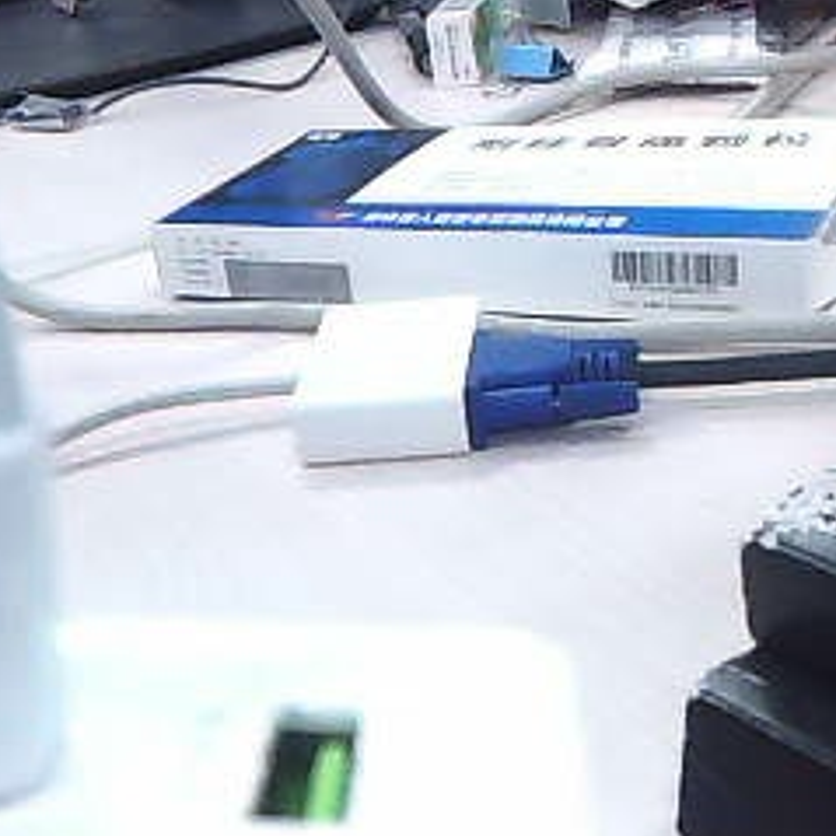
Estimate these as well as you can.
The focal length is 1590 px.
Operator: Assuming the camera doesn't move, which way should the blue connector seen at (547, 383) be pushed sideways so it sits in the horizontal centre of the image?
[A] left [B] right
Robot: [A] left
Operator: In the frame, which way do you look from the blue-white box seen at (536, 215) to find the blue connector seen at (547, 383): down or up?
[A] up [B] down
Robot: [B] down
